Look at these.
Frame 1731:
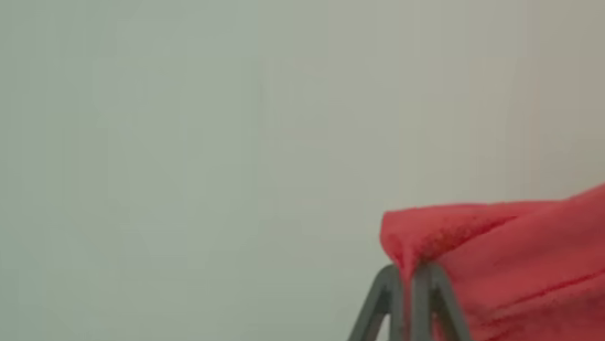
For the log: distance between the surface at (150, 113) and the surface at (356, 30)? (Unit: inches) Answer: 5.2
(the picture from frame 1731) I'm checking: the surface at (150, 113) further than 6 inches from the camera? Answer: Yes.
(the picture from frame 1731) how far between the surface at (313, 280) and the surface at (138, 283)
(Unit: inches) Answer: 4.5
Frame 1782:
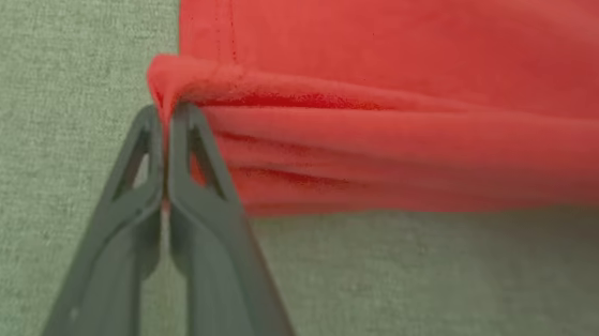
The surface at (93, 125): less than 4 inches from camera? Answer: No.
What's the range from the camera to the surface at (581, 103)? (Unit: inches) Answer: 7.4
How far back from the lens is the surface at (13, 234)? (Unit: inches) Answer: 4.9
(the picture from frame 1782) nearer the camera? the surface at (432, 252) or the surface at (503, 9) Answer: surface at (432, 252)
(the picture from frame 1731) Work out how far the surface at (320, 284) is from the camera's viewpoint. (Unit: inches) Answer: 14.1
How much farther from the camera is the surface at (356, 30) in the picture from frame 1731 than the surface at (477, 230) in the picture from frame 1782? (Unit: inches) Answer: 6.4
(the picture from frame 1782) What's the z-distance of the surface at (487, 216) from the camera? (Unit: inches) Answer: 6.6
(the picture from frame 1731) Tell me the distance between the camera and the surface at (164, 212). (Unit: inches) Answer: 14.1
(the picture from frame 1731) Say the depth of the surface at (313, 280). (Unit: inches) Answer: 14.1
